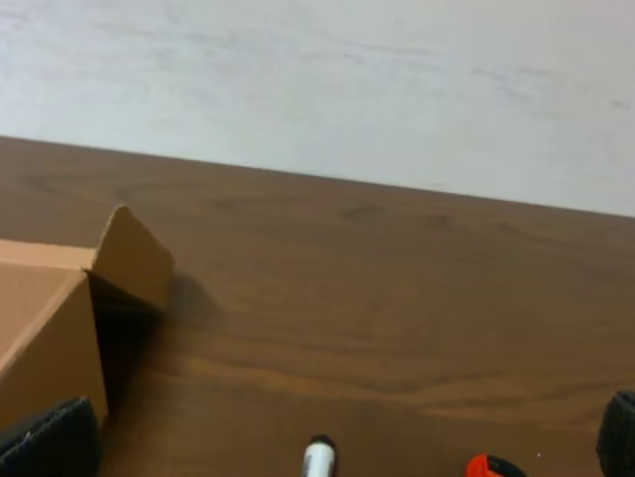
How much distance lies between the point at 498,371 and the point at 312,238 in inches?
8.45

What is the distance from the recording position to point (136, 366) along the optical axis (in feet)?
1.094

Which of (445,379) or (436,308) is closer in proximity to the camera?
(445,379)

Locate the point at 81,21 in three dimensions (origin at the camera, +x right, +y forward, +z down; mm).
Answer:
(-253, 562, -233)

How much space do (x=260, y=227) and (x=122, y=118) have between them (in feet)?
0.788

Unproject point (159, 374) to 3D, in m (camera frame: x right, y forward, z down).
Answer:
(-0.100, 0.329, 0.087)

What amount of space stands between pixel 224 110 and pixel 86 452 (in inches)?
21.13

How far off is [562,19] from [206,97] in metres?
0.389

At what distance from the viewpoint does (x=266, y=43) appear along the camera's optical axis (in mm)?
555

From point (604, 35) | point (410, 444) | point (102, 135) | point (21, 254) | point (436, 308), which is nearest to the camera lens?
point (410, 444)

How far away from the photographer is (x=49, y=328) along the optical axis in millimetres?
214

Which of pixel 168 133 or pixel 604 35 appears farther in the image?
pixel 168 133

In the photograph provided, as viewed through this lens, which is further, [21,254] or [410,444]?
[21,254]

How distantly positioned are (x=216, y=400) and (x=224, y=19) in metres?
0.404

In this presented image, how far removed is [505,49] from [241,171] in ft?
1.060

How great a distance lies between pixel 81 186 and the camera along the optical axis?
1.798 ft

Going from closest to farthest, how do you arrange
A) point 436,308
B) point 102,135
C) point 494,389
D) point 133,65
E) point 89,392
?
point 89,392 → point 494,389 → point 436,308 → point 133,65 → point 102,135

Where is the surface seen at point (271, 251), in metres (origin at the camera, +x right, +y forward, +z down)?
(-0.041, 0.470, 0.012)

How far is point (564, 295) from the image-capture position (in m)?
0.451

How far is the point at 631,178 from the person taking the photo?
58.8 centimetres

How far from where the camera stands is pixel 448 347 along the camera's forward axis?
14.81 inches

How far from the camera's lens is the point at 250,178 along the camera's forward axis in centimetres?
60.6

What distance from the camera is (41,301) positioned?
254mm
